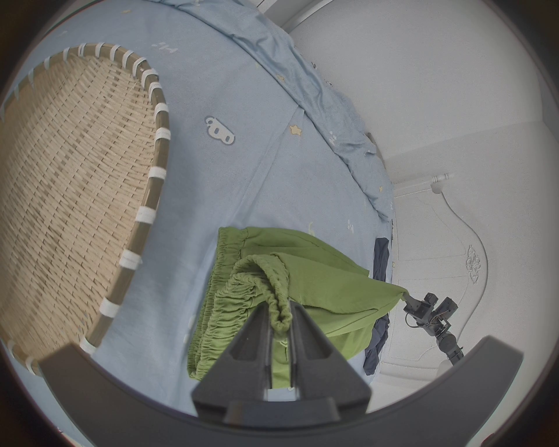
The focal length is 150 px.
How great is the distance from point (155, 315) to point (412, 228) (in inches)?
52.14

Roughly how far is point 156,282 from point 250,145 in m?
0.222

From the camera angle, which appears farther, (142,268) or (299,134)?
(299,134)

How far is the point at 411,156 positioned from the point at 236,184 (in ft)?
5.961

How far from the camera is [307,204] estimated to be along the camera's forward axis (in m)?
0.295

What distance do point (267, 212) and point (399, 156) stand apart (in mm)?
1827

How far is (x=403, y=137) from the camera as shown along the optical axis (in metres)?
1.107

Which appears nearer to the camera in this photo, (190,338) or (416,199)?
(190,338)

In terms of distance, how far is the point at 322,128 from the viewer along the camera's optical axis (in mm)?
395

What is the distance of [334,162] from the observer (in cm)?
42.7

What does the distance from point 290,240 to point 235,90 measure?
0.287 m

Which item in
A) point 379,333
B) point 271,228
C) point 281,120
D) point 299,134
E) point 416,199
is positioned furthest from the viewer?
point 416,199

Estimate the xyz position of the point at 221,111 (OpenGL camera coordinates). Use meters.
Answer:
(-0.089, 0.174, -0.191)

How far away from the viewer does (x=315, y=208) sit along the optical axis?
1.026 ft

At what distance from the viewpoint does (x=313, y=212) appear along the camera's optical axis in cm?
30.4

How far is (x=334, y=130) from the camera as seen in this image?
413mm

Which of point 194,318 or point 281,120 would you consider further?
point 281,120

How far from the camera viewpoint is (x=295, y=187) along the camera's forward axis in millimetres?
278

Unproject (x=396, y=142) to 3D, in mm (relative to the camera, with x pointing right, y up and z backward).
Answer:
(1194, 836, -1186)

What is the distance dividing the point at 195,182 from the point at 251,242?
0.319 feet

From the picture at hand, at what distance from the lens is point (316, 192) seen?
1.069ft

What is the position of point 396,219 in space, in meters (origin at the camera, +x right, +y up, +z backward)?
(0.917, 0.036, -0.998)

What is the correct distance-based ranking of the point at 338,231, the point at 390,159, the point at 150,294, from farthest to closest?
the point at 390,159
the point at 338,231
the point at 150,294
